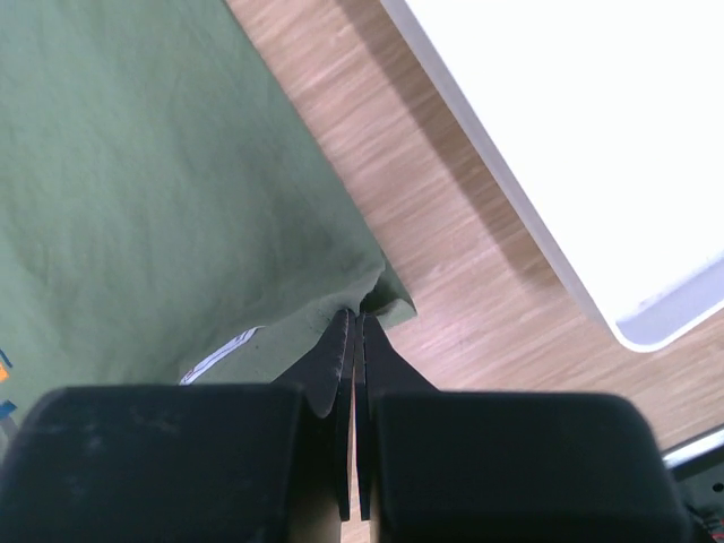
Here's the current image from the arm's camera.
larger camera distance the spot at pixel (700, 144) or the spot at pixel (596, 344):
The spot at pixel (596, 344)
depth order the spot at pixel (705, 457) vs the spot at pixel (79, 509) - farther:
The spot at pixel (705, 457)
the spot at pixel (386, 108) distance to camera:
23.6 centimetres
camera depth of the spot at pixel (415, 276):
25.6 centimetres
